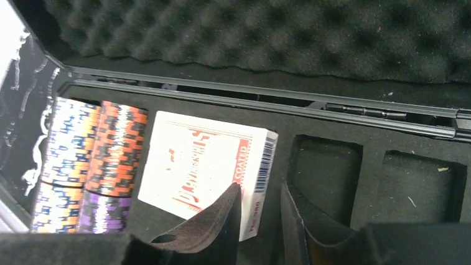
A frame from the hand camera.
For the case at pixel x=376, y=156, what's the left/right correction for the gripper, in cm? 6.4 cm to the right, roughly.
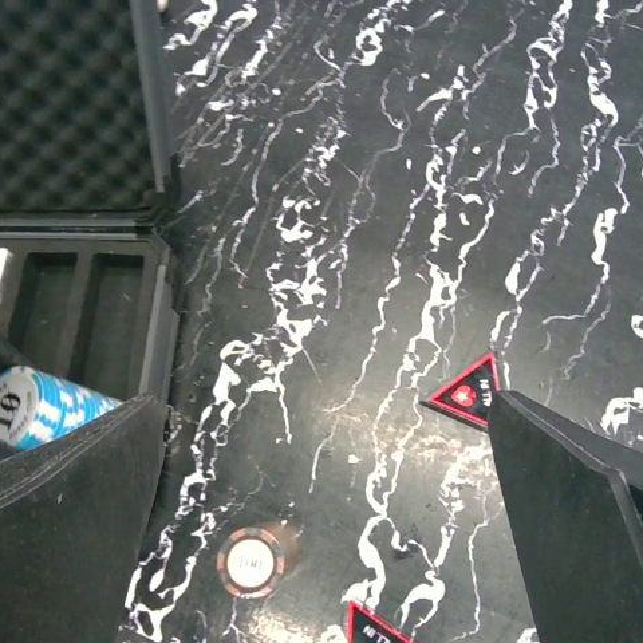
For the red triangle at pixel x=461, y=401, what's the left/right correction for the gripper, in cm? 9.6 cm to the right, roughly.
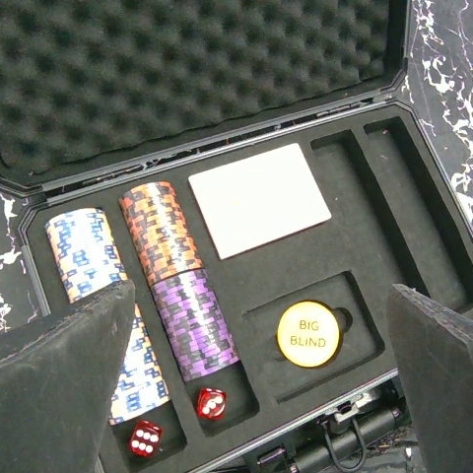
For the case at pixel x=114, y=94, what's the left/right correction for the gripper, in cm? 10.3 cm to the left, roughly.
